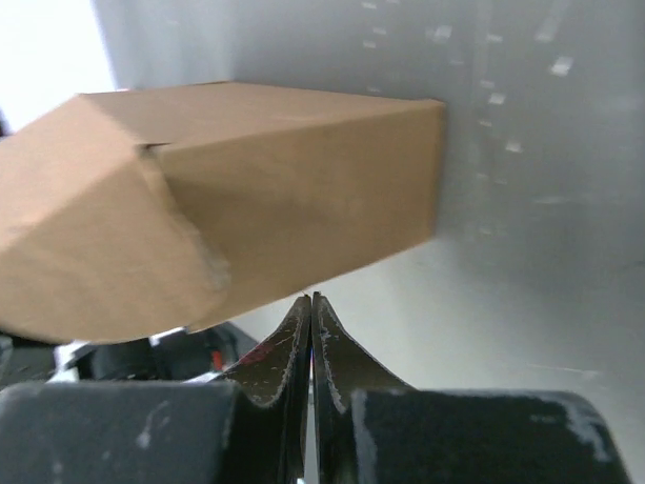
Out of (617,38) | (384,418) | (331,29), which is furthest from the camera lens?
(331,29)

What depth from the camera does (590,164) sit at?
9.9 centimetres

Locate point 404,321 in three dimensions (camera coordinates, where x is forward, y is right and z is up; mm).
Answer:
(181, 36, -35)

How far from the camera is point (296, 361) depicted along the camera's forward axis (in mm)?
88

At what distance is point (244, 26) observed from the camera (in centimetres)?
23.4

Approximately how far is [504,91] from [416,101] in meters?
0.028

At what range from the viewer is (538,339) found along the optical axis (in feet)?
0.409

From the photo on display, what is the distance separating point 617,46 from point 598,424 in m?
0.090

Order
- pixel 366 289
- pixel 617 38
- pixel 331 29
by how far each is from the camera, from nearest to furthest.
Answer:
pixel 617 38, pixel 331 29, pixel 366 289

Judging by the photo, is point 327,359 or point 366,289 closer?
point 327,359

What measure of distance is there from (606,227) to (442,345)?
0.081 metres

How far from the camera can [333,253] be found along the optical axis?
13.2cm

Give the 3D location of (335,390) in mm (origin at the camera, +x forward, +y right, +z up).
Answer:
(69, 2, -25)

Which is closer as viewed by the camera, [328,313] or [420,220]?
[328,313]

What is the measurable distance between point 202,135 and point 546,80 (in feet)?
0.287

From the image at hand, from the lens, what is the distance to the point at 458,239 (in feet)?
0.465

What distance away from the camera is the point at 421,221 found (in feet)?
0.478

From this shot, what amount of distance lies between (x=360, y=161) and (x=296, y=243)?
0.031 m

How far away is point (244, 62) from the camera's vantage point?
246 mm

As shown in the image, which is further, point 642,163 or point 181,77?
point 181,77

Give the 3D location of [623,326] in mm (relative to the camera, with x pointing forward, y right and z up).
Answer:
(102, 76, -21)

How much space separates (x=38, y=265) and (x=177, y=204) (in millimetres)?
39

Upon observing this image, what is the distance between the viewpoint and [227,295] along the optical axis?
121 mm
